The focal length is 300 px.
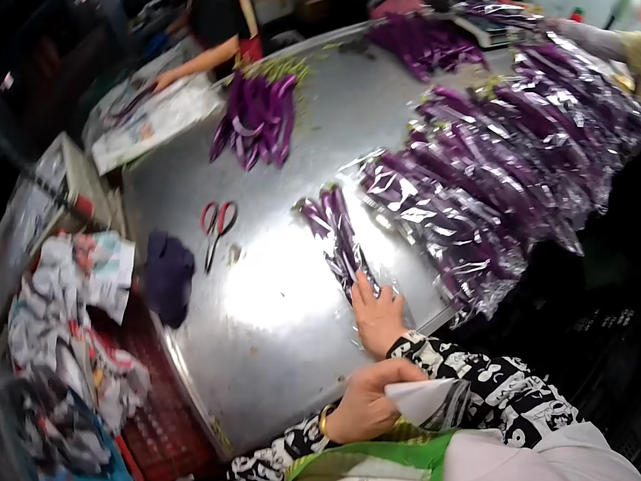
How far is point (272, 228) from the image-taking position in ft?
2.282

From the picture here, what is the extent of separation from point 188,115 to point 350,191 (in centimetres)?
72.4

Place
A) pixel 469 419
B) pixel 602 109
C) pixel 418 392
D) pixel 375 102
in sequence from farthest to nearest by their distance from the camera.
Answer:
pixel 375 102
pixel 602 109
pixel 469 419
pixel 418 392

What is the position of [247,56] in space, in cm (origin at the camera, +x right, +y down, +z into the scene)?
(-30.3, -67.2, 92.8)

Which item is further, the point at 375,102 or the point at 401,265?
the point at 375,102

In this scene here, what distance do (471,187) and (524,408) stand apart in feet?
1.516

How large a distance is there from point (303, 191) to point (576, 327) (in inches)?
37.54

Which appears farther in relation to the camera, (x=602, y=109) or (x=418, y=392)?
(x=602, y=109)

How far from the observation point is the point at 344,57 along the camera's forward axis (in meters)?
0.958

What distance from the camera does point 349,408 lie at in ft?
0.839

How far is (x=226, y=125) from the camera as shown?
84.2 cm

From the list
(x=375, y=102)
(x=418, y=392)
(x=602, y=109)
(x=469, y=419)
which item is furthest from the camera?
(x=375, y=102)

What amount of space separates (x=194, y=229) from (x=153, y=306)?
23.0cm

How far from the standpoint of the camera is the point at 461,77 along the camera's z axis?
86.0cm

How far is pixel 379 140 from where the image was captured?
761mm

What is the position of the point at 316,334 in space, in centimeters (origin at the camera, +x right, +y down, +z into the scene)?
(-1.2, 18.8, 58.1)

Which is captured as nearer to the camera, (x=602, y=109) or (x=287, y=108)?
(x=602, y=109)

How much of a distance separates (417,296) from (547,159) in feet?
1.316

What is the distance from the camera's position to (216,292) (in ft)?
2.170

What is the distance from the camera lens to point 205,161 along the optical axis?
83.1 cm

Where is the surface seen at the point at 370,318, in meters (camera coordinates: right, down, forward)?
(0.082, 0.131, 0.485)

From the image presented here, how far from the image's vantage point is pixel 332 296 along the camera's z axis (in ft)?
1.966

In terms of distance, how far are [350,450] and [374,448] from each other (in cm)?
2.3
